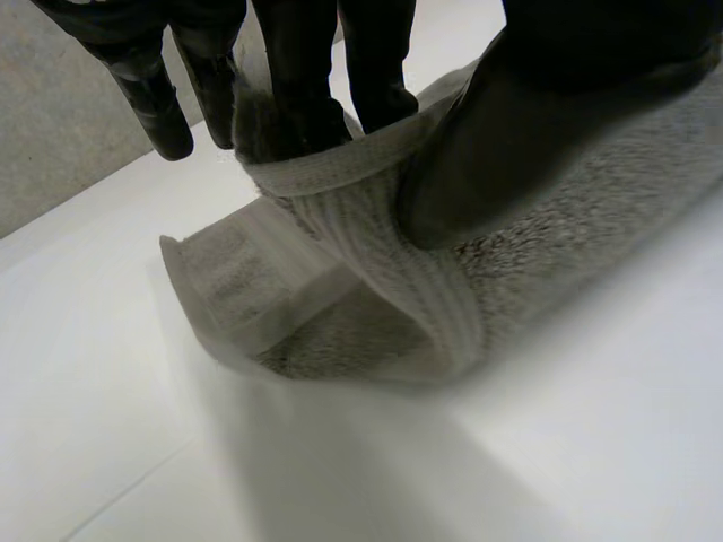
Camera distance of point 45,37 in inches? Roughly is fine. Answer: ~21 inches.
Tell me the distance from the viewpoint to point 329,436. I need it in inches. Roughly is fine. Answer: ~9 inches.
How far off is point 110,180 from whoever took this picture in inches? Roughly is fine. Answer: ~24 inches.
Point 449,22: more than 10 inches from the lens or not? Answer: Yes.
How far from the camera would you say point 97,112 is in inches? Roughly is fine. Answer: ~24 inches.
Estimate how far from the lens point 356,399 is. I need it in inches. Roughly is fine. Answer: ~9 inches.
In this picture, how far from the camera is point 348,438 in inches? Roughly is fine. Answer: ~9 inches.
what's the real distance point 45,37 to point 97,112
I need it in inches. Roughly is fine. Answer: ~4 inches.
